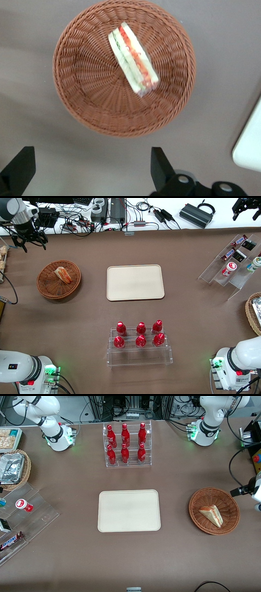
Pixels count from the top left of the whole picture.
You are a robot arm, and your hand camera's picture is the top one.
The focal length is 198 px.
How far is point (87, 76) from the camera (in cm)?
46.0
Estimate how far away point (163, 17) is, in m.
0.36
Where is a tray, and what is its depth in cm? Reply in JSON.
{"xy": [255, 144], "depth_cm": 48.0}
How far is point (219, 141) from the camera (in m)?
0.49
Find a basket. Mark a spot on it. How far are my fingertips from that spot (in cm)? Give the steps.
Where the fingertips would meet: at (94, 149), depth ≈ 16.3 cm
Basket: at (82, 78), depth ≈ 46.4 cm
Ahead = object depth − fingertip depth = 46.4 − 16.3 = 30.1 cm
Right of the fingertips ≈ -5.0 cm
Down from the fingertips ≈ -7.0 cm
Straight-line distance = √(ahead² + right² + down²) = √(30.1² + (-5.0)² + (-7.0)²) = 31.3 cm
